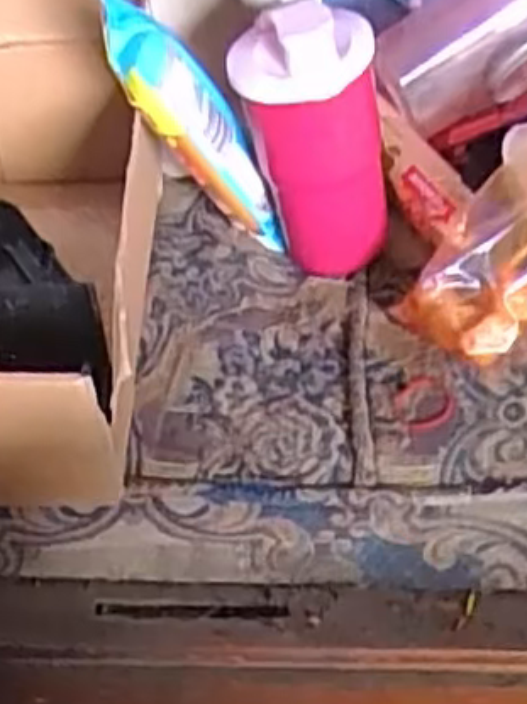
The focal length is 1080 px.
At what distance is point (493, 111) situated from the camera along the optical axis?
26.71 inches

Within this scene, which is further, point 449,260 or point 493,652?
point 449,260

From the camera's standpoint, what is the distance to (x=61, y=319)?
1.686 ft

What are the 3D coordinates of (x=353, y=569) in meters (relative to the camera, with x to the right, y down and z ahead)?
(0.045, 0.110, 0.536)

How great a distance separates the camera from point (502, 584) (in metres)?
0.534

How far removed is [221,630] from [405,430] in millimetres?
137

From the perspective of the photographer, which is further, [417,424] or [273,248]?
[273,248]

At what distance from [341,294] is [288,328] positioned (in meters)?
0.042

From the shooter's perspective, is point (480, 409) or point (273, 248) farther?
point (273, 248)

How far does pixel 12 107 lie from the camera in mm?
649

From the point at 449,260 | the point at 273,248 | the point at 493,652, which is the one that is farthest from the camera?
the point at 273,248

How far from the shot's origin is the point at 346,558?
1.753 feet

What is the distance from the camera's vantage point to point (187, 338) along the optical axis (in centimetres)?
59.5

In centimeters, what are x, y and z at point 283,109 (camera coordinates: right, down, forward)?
(1.0, -12.3, 56.8)

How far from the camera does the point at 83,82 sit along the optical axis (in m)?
0.627

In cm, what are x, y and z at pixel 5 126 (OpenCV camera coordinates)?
(-15.5, -13.4, 65.9)

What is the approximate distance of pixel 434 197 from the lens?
0.627m

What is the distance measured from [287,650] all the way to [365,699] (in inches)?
2.41

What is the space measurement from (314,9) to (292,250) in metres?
0.153

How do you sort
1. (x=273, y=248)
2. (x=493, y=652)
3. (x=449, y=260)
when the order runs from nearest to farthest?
1. (x=493, y=652)
2. (x=449, y=260)
3. (x=273, y=248)

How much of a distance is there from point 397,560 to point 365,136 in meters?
0.223

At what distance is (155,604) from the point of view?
1.761 ft

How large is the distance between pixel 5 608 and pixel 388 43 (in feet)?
1.380
